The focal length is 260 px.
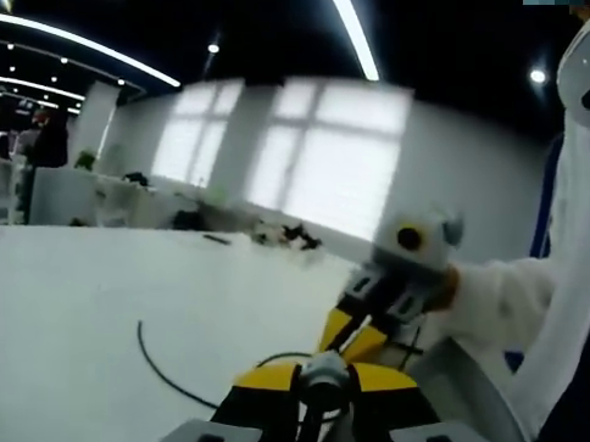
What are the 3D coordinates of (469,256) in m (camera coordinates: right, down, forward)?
(1.662, 0.305, 2.038)

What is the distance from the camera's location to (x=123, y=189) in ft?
7.30

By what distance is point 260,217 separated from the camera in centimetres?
296.0

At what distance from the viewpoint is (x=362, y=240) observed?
8.239ft

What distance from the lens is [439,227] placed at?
8.46 inches

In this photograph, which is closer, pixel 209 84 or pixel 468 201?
pixel 468 201

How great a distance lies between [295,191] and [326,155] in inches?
20.72

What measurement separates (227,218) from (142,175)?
1.80 m

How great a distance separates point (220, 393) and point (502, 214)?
267.8 cm

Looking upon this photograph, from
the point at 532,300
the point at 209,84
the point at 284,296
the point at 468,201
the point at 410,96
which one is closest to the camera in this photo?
the point at 532,300

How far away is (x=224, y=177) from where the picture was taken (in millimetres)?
3309

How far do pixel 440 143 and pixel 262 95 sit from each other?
231.6 centimetres

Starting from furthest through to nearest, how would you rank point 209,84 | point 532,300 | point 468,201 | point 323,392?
point 209,84 → point 468,201 → point 532,300 → point 323,392

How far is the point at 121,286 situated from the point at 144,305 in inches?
4.33

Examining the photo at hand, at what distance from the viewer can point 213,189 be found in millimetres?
3376

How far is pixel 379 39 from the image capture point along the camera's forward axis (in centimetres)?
212.3

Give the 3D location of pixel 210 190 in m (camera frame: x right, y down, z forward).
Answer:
(-1.164, -0.431, 3.402)

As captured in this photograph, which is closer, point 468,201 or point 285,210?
point 468,201

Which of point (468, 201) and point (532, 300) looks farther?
point (468, 201)

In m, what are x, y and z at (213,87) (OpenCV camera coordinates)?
(-1.343, -2.173, 3.629)

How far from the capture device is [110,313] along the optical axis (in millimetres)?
434

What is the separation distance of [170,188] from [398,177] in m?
3.32

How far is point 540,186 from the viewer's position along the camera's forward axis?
171.7 centimetres
